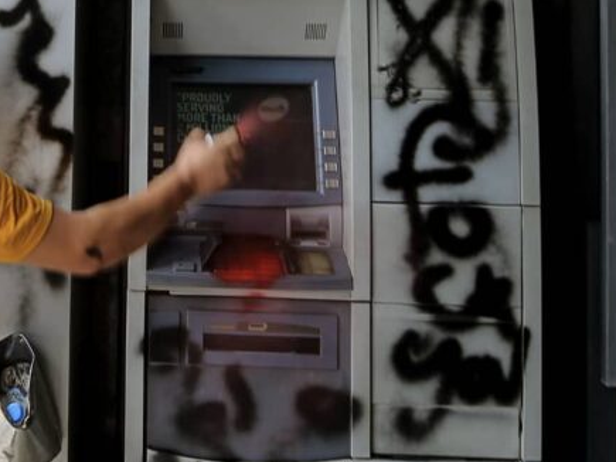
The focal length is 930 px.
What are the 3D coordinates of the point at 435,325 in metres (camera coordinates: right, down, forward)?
(0.30, 0.22, 2.20)

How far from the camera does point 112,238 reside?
168cm

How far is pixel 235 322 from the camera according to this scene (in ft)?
7.19

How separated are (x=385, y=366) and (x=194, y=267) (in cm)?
51

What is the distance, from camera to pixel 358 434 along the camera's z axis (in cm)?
221

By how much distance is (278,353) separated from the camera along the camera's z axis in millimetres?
2205

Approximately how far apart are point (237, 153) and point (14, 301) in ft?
2.78

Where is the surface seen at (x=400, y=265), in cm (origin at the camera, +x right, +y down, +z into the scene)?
(22, 8, 219)

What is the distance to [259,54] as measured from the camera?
7.68 ft

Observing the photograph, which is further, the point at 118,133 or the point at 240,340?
the point at 118,133

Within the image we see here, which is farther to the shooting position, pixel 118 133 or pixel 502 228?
pixel 118 133

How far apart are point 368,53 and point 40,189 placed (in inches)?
33.5

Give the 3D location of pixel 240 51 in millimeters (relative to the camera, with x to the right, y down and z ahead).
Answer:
(-170, -446, 2338)

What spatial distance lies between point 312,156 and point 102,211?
0.71 m

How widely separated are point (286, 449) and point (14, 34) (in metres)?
1.19

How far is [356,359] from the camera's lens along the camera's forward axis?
86.1 inches

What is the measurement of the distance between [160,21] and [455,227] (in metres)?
0.88

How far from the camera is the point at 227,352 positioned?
7.24 ft

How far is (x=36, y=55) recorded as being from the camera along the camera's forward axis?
7.37 feet

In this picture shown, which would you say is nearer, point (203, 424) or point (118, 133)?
point (203, 424)

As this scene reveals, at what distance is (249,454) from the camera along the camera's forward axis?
223 cm
